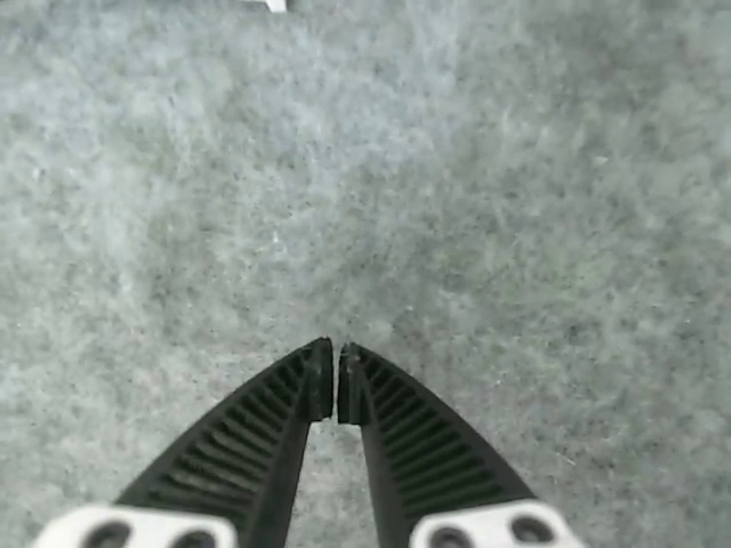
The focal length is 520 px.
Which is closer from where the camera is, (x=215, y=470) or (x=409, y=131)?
(x=215, y=470)

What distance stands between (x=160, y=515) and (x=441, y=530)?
0.040 meters

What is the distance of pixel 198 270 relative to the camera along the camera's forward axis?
0.424 feet

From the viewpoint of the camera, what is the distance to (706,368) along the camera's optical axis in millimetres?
133

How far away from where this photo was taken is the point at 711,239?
0.129 meters

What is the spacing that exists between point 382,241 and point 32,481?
0.113 meters

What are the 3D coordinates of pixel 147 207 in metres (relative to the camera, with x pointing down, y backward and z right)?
(-0.015, -0.128, -0.052)

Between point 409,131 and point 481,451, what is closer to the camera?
point 481,451

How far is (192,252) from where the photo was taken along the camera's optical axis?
129mm

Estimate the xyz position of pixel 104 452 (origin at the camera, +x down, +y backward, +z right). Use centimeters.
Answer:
(4.8, -13.6, -6.7)

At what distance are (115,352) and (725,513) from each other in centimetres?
16.7

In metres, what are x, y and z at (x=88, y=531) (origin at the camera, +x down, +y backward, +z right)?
(0.035, -0.070, -0.036)

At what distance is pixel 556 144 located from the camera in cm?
12.6

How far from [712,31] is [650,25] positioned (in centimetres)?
1.5

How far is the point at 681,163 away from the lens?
0.127 meters

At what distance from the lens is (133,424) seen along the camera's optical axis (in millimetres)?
135

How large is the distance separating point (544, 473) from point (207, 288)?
9.9cm

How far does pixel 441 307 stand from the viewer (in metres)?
0.131

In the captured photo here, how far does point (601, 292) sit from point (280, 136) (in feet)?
0.290

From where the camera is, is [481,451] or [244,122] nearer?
[481,451]

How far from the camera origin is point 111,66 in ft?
0.407
